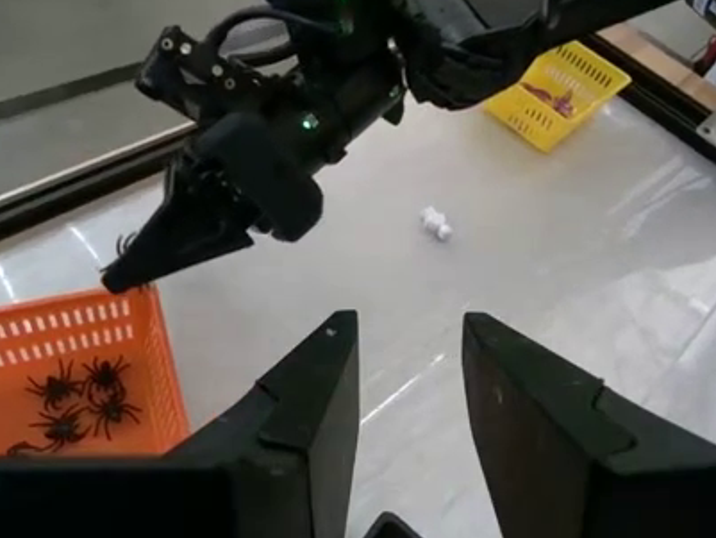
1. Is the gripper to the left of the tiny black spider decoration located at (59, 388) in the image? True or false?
false
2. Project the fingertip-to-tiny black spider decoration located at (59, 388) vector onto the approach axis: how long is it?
about 21.1 centimeters
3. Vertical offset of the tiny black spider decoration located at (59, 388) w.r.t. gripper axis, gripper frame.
15.9 centimeters down
